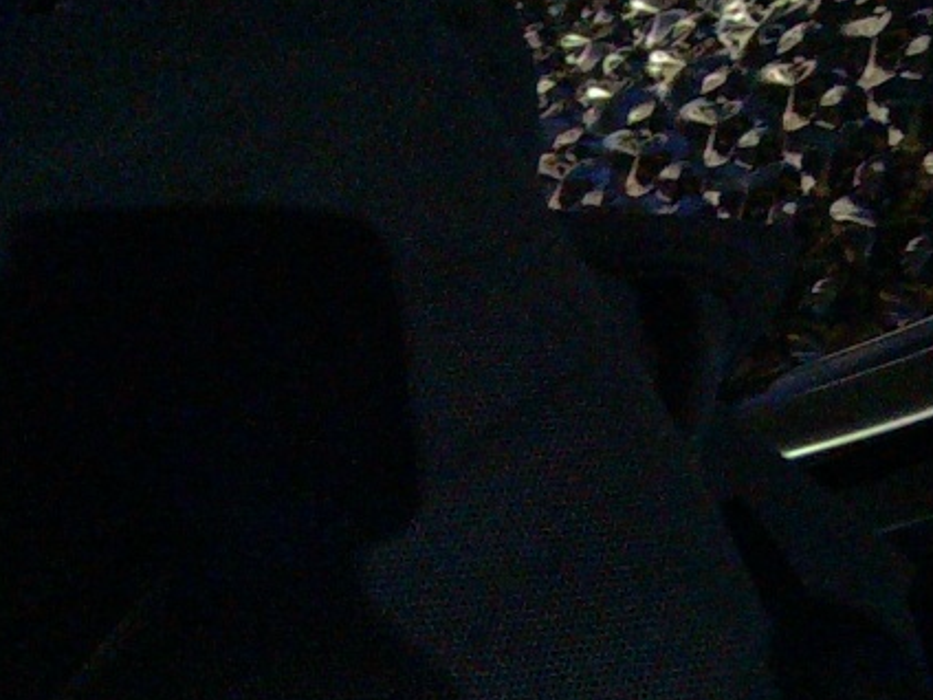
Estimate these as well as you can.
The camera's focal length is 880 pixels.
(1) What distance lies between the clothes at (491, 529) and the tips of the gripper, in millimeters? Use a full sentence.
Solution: From the end effector fingertips to the clothes at (491, 529) it is 9 mm.
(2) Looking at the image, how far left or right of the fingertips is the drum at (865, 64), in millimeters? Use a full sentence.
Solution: To be in line with the drum at (865, 64), the fingertips should slide 138 mm right.
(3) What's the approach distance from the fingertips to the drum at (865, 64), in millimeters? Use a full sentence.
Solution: The forward distance from the fingertips along the tool axis to the drum at (865, 64) is 265 mm.
